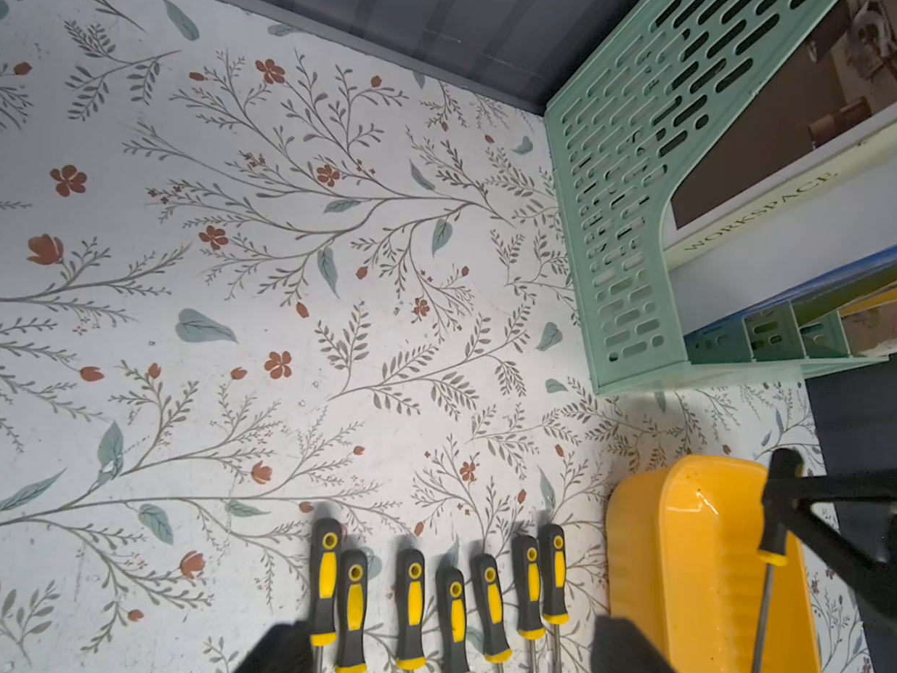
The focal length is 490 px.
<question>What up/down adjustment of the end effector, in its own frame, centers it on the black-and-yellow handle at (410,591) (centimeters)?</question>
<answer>15.0 down</answer>
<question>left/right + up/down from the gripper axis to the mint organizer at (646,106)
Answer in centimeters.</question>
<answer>14.8 right, then 8.6 up</answer>
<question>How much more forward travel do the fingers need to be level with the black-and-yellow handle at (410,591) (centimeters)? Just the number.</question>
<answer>13.8</answer>
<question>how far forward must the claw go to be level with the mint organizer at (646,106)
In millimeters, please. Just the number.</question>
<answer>336</answer>
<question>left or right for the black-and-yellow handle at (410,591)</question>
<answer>left</answer>
